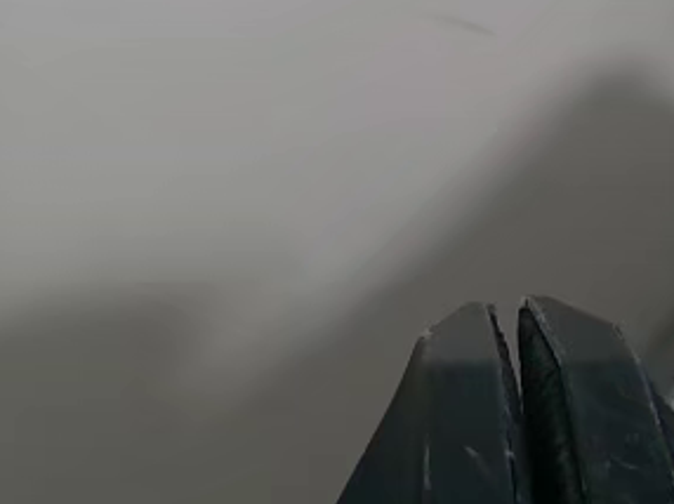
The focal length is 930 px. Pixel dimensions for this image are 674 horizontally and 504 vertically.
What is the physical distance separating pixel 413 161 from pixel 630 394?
0.092 metres

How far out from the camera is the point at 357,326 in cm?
14.6

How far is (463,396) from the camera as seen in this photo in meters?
0.074

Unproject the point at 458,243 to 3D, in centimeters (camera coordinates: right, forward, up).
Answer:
(2.1, 15.6, 0.1)

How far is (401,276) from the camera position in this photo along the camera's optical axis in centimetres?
15.1

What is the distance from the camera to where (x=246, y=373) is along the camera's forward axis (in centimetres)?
13.9

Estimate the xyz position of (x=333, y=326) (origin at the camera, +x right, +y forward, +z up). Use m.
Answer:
(0.000, 0.145, -0.012)

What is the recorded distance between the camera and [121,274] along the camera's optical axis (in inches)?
5.54

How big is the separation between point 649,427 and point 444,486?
0.017 m

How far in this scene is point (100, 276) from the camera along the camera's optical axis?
0.140 metres

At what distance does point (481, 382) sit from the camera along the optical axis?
0.076 meters

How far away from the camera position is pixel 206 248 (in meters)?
0.145

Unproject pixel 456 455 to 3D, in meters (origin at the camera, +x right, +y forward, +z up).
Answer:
(0.009, 0.068, -0.015)

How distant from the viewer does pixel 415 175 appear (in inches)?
6.26
